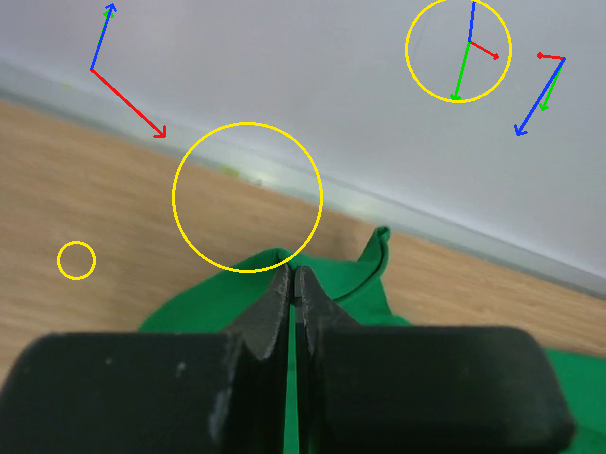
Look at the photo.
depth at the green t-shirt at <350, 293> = 0.314 m
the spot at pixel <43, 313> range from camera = 0.239 m
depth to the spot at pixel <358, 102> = 0.269 m
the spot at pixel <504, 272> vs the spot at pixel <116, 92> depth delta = 0.087 m
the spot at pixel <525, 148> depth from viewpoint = 0.281 m
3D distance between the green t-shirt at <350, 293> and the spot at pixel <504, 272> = 0.187 m
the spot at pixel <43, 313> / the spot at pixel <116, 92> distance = 0.179 m
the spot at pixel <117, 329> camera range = 0.252 m
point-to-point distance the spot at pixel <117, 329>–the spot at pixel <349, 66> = 0.235 m
